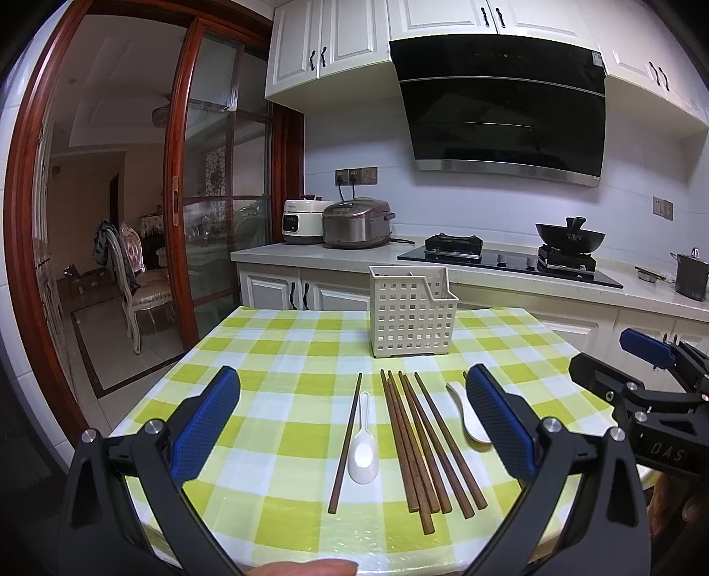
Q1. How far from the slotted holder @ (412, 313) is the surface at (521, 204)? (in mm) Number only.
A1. 1043

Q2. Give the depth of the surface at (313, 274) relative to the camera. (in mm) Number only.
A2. 1011

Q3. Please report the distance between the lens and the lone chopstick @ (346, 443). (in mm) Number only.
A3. 282

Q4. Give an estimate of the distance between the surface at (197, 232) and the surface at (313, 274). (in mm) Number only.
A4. 666

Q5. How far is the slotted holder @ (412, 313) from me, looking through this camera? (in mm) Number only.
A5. 449

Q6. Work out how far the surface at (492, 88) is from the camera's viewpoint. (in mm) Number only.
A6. 759

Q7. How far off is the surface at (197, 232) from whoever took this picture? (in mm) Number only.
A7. 1155

